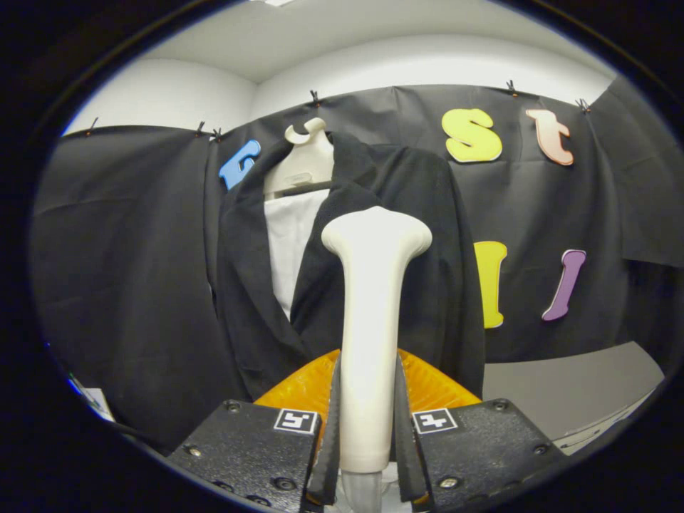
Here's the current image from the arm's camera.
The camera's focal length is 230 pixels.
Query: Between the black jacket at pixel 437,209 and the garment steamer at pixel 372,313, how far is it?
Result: 7.7 in
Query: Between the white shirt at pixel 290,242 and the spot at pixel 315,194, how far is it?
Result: 3.2 in
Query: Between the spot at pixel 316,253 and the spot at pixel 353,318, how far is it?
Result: 5.9 in
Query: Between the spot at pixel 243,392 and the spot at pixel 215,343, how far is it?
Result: 23.4 in
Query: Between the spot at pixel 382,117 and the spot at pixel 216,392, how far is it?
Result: 59.3 in
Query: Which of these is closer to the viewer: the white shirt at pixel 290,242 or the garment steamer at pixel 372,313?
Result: the garment steamer
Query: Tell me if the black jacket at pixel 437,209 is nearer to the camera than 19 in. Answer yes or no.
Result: yes
